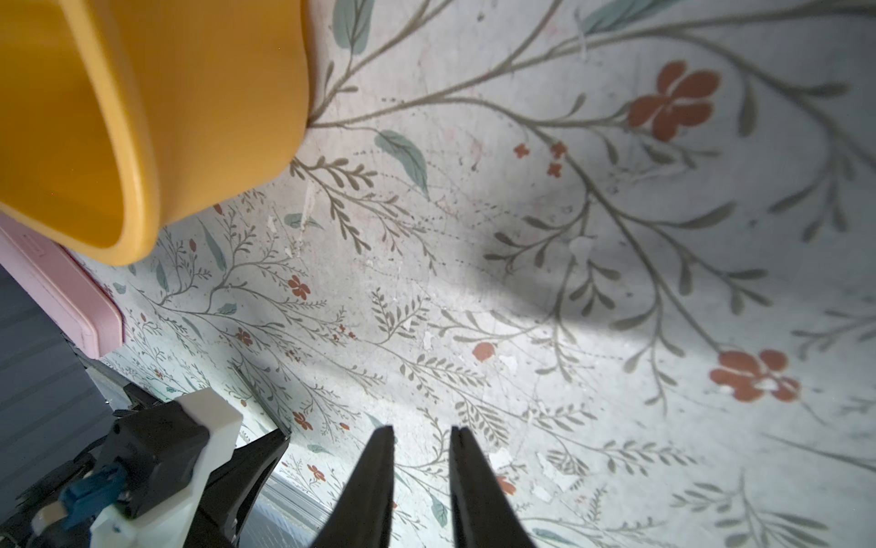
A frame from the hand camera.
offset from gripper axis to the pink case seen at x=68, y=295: Left by 34.7 centimeters, then down by 6.7 centimeters.
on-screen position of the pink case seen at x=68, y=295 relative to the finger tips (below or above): Above.
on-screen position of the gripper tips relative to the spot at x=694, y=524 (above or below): Above.
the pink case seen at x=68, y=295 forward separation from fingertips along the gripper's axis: 18.8 centimeters.
